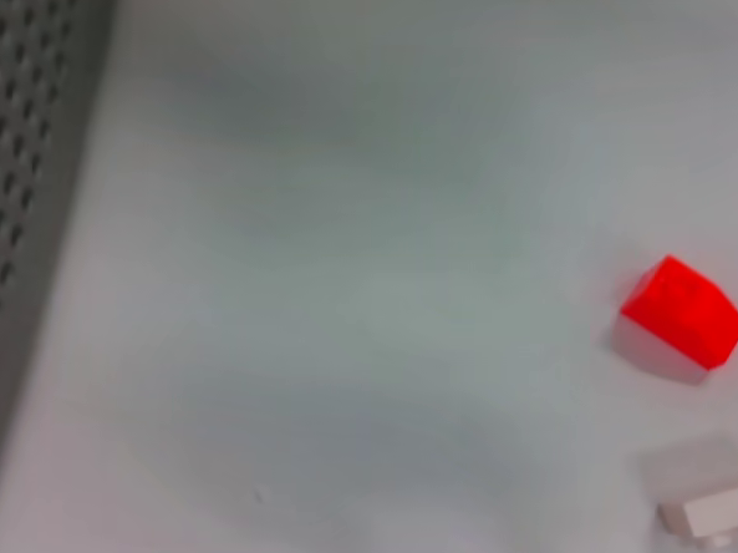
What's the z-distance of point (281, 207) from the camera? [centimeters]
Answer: The depth is 25cm.
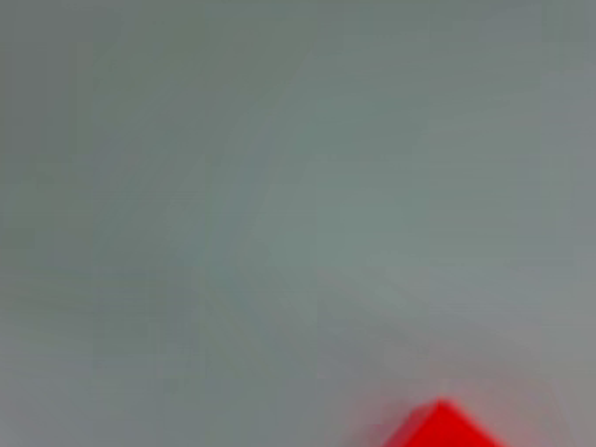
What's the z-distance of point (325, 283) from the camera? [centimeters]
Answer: The depth is 22cm.
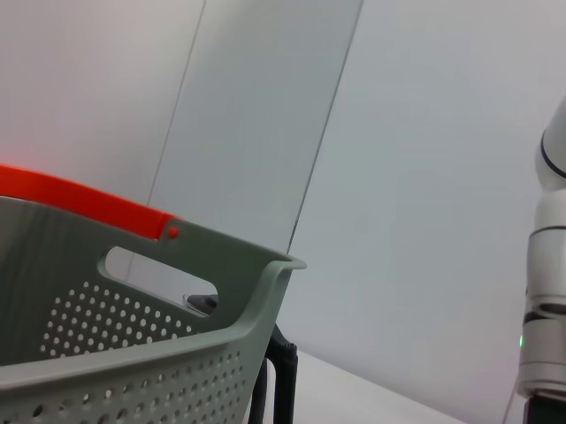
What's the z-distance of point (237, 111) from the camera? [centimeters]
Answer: The depth is 68cm.
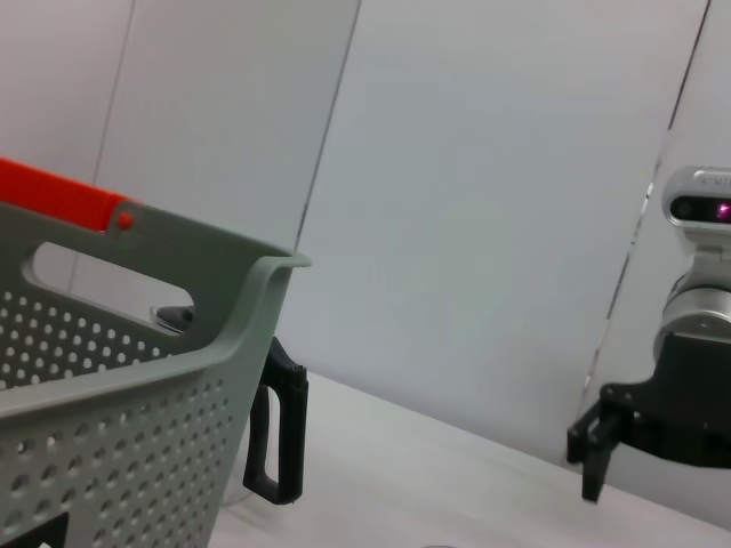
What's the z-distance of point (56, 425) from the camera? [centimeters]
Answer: The depth is 19cm.
